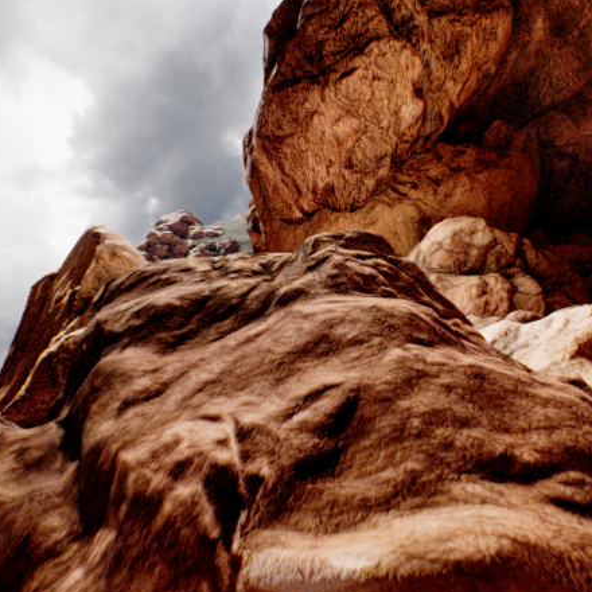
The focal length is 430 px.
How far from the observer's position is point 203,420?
7.16 metres

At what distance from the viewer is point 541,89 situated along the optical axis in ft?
95.0

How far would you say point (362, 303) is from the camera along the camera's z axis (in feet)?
34.4

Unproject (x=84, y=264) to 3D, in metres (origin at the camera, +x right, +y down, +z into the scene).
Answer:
(-13.07, -2.14, 28.19)

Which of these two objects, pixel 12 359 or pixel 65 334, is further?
pixel 12 359

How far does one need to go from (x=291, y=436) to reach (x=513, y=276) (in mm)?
23602

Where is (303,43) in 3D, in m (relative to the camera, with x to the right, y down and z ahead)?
(0.57, -17.66, 28.56)

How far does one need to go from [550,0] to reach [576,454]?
107ft

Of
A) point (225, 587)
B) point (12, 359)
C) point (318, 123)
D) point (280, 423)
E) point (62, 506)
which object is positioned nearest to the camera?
point (225, 587)

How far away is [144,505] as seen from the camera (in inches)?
260

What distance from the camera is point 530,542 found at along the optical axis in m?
4.48

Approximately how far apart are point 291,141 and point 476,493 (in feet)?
91.1

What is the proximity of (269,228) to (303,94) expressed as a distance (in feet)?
35.7

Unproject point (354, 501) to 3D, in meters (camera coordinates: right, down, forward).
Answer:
(0.76, 2.51, 5.56)

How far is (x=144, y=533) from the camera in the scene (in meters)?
6.28

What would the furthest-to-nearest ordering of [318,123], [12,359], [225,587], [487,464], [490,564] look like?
[12,359] → [318,123] → [487,464] → [225,587] → [490,564]

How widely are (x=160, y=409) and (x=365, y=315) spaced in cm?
435

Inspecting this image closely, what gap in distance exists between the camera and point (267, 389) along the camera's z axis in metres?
7.66

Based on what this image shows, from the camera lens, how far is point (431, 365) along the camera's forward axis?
7.68 meters

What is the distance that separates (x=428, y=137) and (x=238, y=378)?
27235mm

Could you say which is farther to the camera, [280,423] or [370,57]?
[370,57]

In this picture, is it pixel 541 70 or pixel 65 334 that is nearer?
pixel 65 334

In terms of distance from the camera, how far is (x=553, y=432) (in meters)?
6.35
